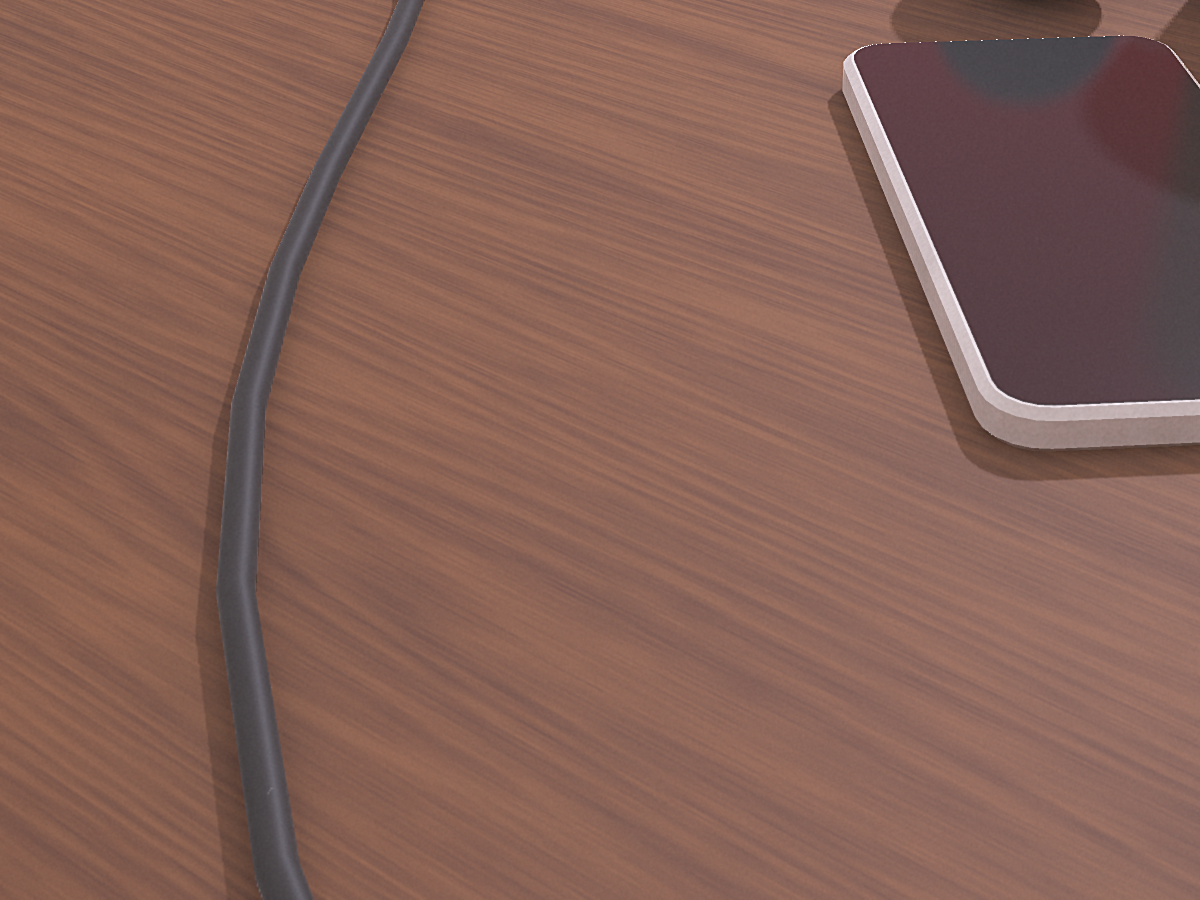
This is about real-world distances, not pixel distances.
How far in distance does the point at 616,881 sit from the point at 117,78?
25.5 cm

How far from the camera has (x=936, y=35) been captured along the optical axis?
455mm

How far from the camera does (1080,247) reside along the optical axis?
1.166 ft

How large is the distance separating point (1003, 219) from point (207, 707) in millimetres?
171

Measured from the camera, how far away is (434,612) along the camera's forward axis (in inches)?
11.25

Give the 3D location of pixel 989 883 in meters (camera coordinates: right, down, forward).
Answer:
(0.046, 0.051, 0.243)

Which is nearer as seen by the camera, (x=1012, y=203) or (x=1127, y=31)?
(x=1012, y=203)

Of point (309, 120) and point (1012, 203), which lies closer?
point (1012, 203)

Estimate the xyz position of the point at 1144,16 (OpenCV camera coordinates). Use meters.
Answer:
(0.121, -0.097, 0.463)

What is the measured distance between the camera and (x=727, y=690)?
0.272 metres

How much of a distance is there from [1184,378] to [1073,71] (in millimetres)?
117

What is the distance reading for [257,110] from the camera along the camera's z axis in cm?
42.4

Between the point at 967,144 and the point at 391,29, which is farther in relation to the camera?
the point at 391,29

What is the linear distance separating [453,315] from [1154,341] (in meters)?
0.116

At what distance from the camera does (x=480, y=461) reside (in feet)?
1.039

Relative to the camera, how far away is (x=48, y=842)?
0.249 m

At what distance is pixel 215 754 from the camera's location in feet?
0.859
